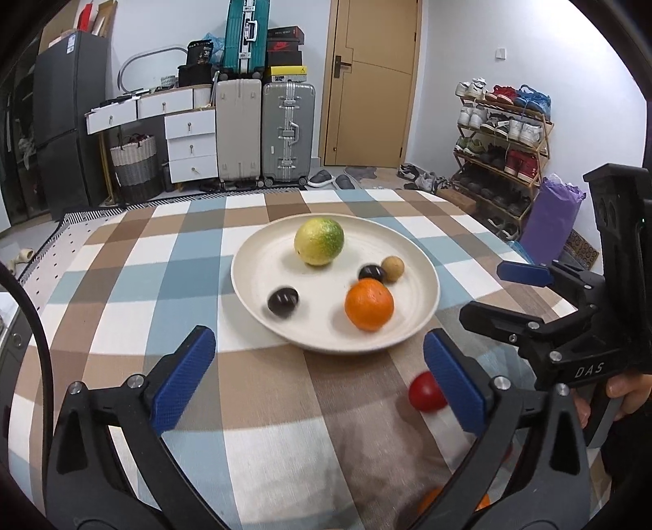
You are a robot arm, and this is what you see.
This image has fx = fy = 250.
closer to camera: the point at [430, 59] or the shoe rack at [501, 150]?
shoe rack at [501, 150]

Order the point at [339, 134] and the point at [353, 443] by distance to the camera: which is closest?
point at [353, 443]

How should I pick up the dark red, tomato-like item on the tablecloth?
Grip it gently to avoid bruising it.

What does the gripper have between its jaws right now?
The gripper isn't holding anything; its jaws are open and empty.

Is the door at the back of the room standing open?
No, the door is closed.

